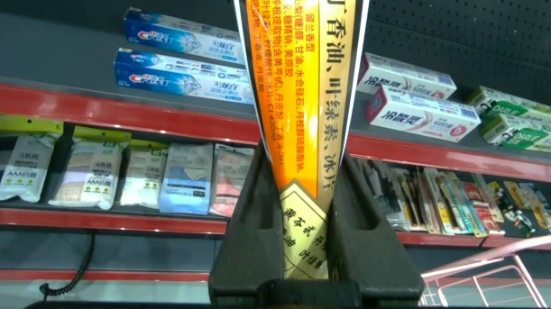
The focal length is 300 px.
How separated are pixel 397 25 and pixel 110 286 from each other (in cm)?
118.3

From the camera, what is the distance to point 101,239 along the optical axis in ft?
3.393

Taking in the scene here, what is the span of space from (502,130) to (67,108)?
72.6 centimetres

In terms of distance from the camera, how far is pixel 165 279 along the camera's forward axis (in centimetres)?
106.8

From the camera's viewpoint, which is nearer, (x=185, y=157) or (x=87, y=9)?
(x=87, y=9)

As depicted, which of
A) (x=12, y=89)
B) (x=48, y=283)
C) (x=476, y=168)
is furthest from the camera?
(x=48, y=283)

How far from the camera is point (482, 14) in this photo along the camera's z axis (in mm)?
673

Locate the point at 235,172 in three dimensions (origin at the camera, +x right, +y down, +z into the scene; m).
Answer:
(-0.109, 0.051, 0.823)

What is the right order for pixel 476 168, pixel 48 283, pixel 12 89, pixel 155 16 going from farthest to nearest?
pixel 48 283, pixel 476 168, pixel 155 16, pixel 12 89

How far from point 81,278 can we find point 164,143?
566 mm

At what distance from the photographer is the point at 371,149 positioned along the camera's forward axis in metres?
0.514

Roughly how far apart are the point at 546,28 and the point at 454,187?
552 mm

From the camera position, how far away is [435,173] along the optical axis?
106.5cm

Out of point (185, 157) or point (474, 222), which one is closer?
point (185, 157)

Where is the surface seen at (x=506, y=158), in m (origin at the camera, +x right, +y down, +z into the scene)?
(0.450, 0.007, 0.580)

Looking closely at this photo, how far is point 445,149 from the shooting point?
542mm

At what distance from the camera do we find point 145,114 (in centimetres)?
41.3

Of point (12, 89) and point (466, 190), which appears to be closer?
point (12, 89)

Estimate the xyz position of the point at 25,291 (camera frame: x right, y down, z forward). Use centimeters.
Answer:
(-80.1, 43.9, 95.8)

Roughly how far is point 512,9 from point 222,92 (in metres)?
0.694

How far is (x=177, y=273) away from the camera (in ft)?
3.442

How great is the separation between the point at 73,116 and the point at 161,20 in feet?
0.644

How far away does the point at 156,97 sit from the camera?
1.381 ft
